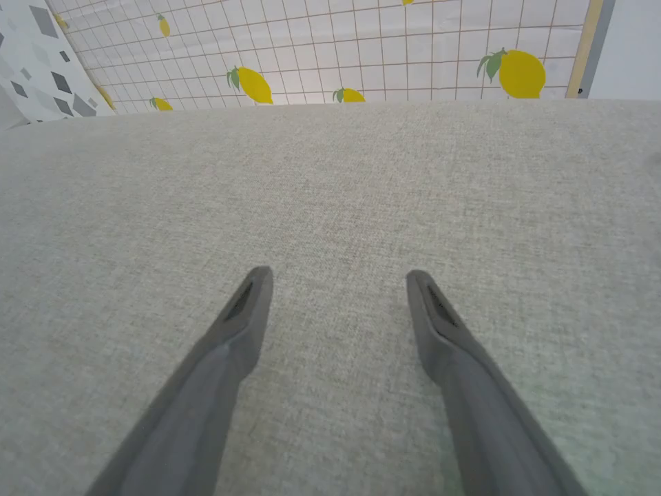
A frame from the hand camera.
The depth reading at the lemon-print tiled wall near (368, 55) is 68.8 centimeters.
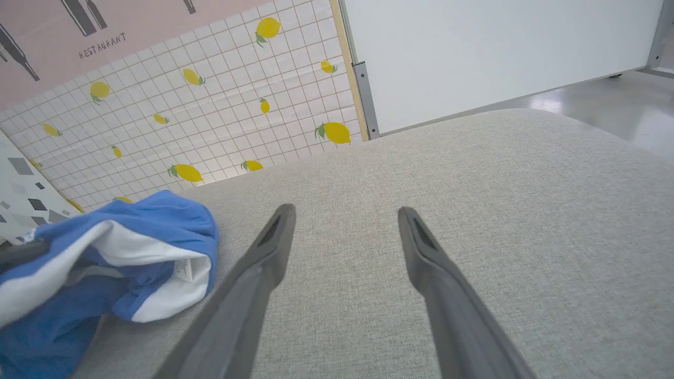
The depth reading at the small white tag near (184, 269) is 22.1 centimeters.
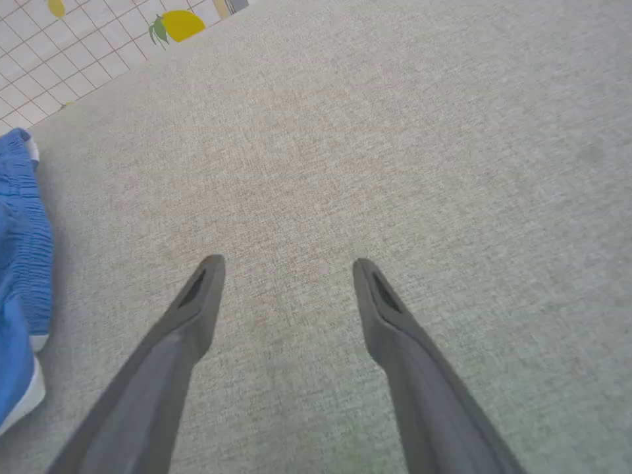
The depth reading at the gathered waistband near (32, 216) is 15.5 centimeters.
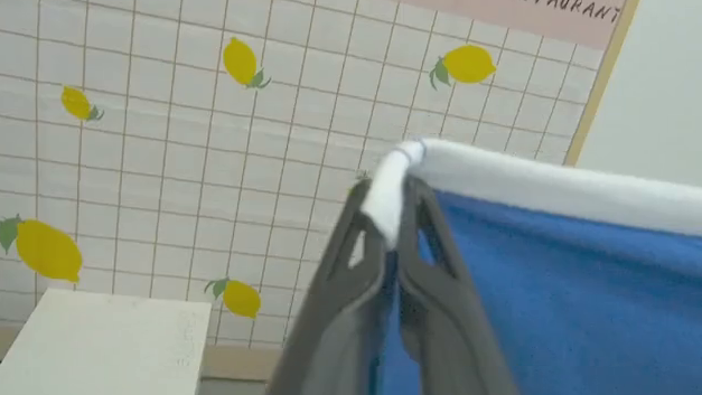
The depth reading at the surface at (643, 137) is 98.6 centimeters.
